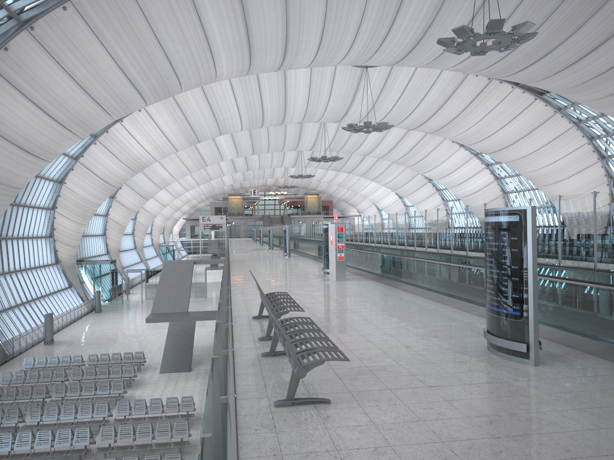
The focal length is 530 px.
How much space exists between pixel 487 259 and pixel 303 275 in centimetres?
1234

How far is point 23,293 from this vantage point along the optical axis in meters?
35.2

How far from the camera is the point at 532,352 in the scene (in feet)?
20.5

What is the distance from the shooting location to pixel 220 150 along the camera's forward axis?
206ft

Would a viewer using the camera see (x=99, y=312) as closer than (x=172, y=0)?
No

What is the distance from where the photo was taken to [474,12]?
27.3 metres

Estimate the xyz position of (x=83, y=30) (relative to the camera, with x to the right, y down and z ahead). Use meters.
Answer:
(-9.65, -8.59, 22.91)

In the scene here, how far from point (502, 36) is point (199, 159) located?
1818 inches

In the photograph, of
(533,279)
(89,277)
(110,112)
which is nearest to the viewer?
(533,279)

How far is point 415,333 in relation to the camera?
27.1 ft

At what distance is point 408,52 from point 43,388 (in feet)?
83.4

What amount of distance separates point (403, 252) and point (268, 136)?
152 feet

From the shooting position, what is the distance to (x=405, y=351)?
711cm

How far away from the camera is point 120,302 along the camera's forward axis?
49709mm

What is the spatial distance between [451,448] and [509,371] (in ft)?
7.90

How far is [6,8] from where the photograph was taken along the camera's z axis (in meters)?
19.9

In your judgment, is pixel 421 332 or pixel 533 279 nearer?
pixel 533 279

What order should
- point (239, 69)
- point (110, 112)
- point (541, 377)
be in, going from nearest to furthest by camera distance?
point (541, 377) < point (110, 112) < point (239, 69)

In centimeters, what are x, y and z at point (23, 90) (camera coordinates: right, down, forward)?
(-1272, -627, 2383)

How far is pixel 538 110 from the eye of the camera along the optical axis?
4520 centimetres

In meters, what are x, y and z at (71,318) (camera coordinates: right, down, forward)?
(-17.71, 6.65, 40.00)

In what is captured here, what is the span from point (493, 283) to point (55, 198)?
136ft

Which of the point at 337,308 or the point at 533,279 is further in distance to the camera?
the point at 337,308
